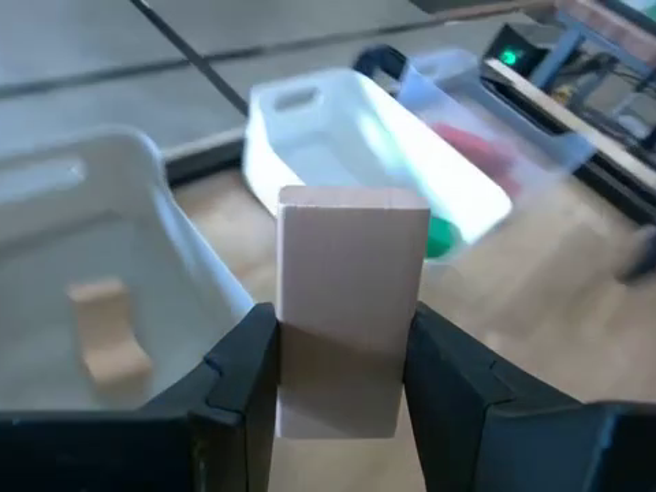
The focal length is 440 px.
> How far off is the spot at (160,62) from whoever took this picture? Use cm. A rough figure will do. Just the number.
198
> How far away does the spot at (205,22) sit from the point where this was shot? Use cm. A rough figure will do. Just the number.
236
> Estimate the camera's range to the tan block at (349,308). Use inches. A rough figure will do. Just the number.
4
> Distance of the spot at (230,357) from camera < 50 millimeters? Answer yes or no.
no
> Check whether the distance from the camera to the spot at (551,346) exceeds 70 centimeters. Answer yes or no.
no
